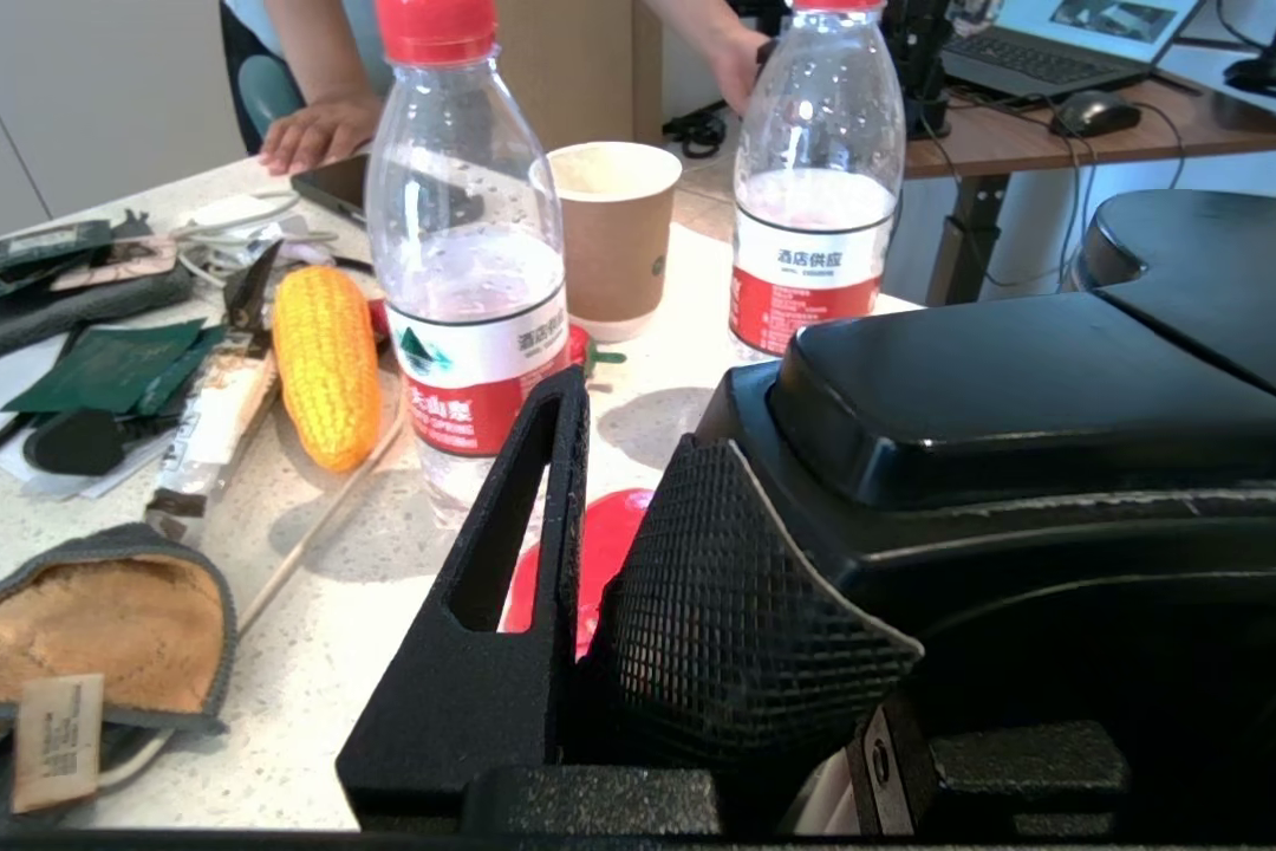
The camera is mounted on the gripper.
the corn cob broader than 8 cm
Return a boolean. false
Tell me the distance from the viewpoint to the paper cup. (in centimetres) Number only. 39.7
